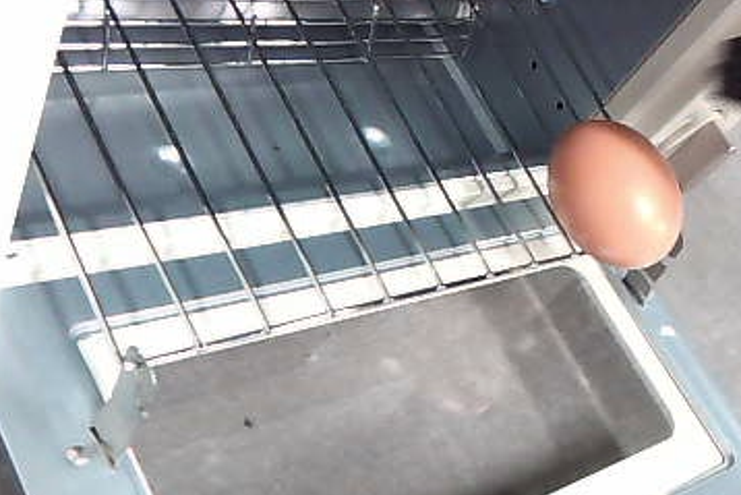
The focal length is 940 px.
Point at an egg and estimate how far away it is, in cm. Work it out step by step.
Pixel: (613, 187)
Opposite edges: (567, 130), (663, 258)
Apparent size = √((663 − 567)² + (258 − 130)²) = 160 px
True size ≈ 5.6 cm
Depth = focal length × true size / apparent size = 940 × 5.6 / 160 = 32.9 cm
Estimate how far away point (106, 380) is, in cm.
29.9
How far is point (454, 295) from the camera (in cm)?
42.8
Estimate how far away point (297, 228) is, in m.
0.36
